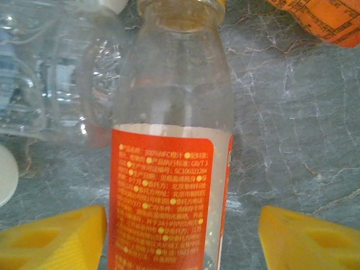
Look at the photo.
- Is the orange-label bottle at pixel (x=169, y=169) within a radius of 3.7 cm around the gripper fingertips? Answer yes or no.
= Yes.
